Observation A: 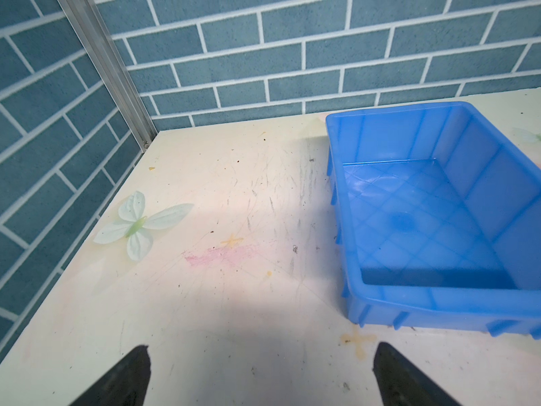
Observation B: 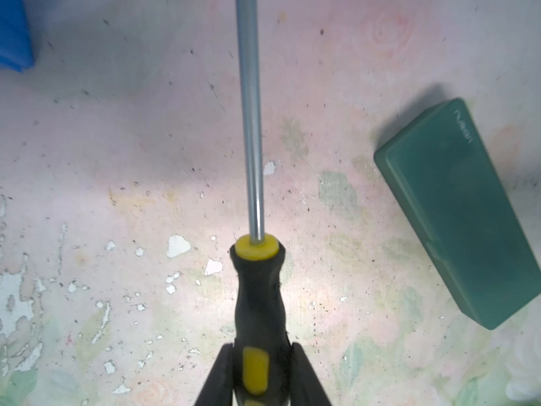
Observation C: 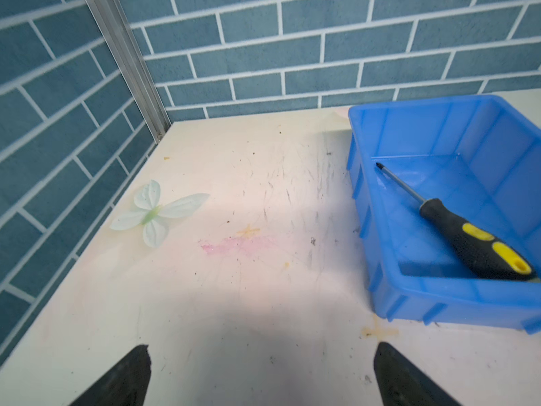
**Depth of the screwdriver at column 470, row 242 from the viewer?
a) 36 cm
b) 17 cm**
b)

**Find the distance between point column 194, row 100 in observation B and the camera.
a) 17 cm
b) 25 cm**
a)

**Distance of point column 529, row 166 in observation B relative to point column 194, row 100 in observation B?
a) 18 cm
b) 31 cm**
b)

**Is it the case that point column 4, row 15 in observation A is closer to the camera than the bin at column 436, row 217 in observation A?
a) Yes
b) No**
b)

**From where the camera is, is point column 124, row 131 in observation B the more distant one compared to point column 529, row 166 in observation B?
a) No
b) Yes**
a)

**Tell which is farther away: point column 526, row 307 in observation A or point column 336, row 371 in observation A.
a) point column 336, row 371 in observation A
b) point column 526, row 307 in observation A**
a)

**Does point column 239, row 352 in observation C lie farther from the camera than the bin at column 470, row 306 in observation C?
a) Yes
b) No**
a)

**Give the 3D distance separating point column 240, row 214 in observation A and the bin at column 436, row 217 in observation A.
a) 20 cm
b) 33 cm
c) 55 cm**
a)

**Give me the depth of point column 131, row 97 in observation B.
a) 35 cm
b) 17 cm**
b)

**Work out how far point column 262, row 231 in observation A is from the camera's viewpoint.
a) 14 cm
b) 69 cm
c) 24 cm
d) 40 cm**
c)

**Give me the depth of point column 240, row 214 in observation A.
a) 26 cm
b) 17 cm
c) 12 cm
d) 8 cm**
a)

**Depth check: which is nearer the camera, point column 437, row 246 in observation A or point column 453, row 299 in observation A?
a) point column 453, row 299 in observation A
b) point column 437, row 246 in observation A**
a)

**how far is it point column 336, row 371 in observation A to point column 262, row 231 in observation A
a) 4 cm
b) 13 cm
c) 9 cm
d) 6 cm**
b)

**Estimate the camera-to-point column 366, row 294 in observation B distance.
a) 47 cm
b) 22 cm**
b)

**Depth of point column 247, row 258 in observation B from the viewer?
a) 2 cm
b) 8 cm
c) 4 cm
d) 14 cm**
b)

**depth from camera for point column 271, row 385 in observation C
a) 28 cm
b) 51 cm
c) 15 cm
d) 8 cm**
c)

